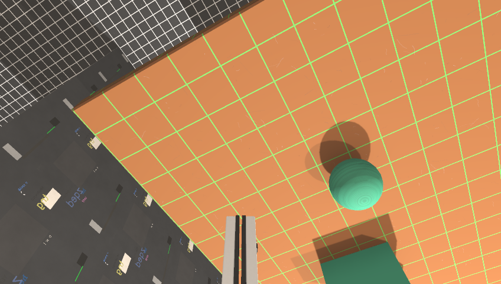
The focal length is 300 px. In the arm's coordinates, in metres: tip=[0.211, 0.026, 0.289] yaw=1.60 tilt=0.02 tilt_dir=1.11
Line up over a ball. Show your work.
Ball: pixel (355, 184)
Where the gripper would land: (238, 72)
Offset right in the picture ≈ 0.120 m
Offset up in the picture ≈ -0.100 m
Picture right, in the arm's axes = (cos(yaw), sin(yaw)) = (cos(1.60), sin(1.60)) = (-0.029, 1.000)
Picture up, in the arm's axes = (-sin(yaw), cos(yaw)) = (-1.000, -0.029)
Move = offset right × picture right + offset up × picture up = 0.120 × (-0.029, 1.000) + (-0.100) × (-1.000, -0.029) = (0.097, 0.123) m
New position = tip + move = (0.211, 0.026) + (0.097, 0.123) = (0.308, 0.149) m
Distance to move = √(0.097² + 0.123²) = 0.157 m
Lined up before the move (within 0.02 m)? 0.157 ≥ 0.02, so no
